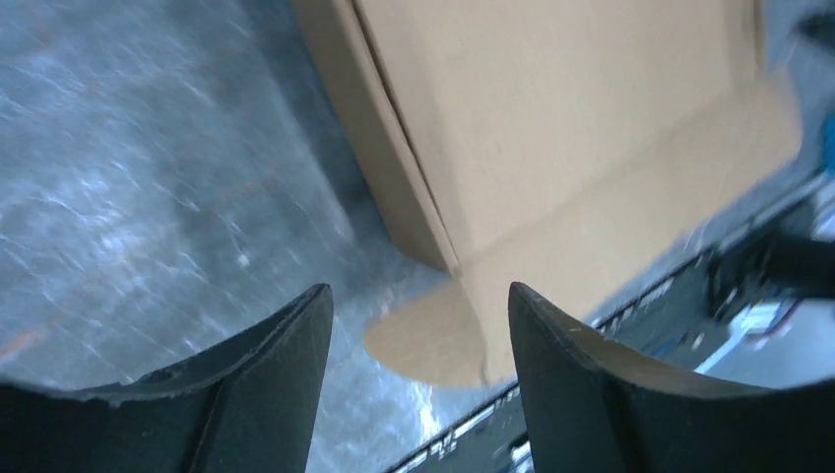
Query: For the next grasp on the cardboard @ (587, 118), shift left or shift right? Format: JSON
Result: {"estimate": "right"}
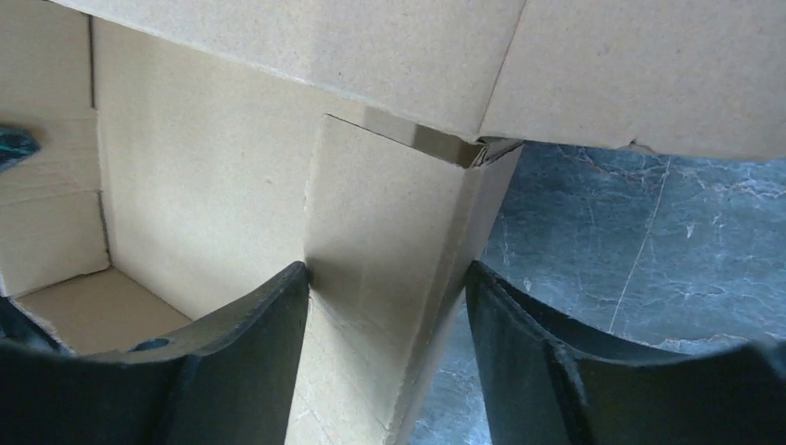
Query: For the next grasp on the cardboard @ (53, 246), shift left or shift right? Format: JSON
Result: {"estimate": "left"}
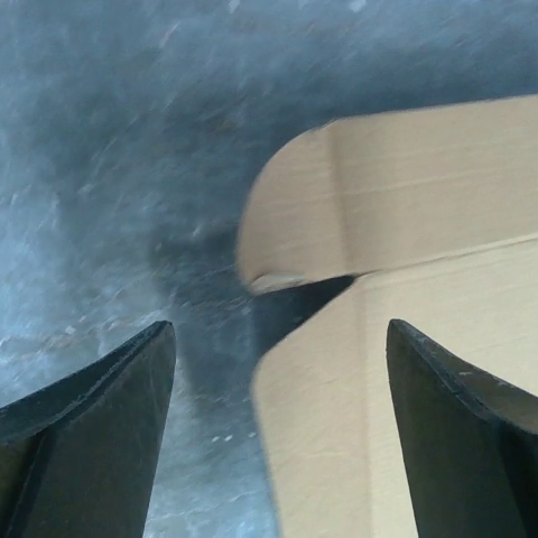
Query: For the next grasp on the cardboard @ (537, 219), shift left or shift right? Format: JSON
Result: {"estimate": "right"}
